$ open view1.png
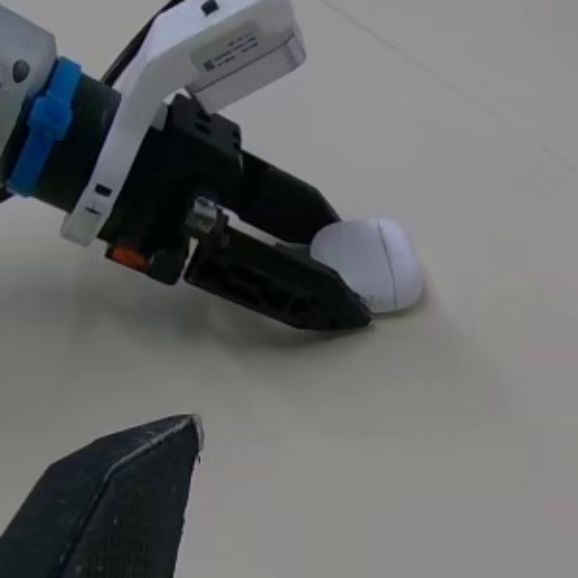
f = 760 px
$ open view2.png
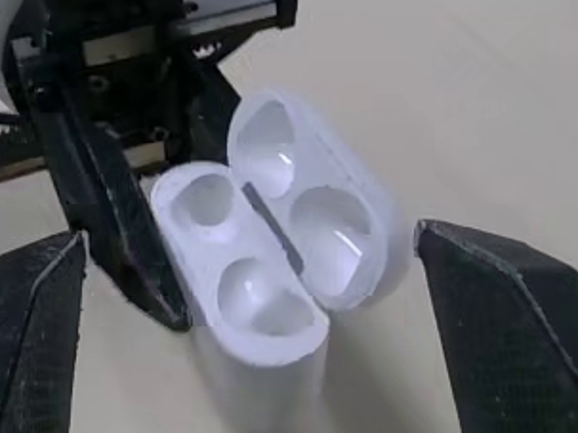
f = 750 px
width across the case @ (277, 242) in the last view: 4.0 cm
